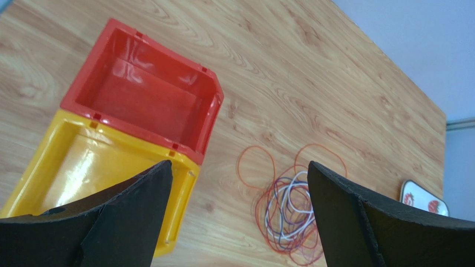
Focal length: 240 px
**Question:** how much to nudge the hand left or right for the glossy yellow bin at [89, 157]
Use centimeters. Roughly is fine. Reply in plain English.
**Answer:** With respect to the gripper tips, the lateral displacement of the glossy yellow bin at [89, 157] is 20cm to the left.

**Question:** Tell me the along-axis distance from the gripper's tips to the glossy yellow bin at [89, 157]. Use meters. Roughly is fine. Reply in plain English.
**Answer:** Along the gripper's pointing direction, the glossy yellow bin at [89, 157] lies ahead of the fingertips by 0.10m.

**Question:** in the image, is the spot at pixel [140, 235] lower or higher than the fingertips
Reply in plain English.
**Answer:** The spot at pixel [140, 235] is lower in the image.

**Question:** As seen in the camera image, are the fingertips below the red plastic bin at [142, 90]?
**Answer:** Yes.

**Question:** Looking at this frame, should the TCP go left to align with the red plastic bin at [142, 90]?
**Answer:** yes

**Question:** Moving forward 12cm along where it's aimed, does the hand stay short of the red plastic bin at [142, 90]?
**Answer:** yes

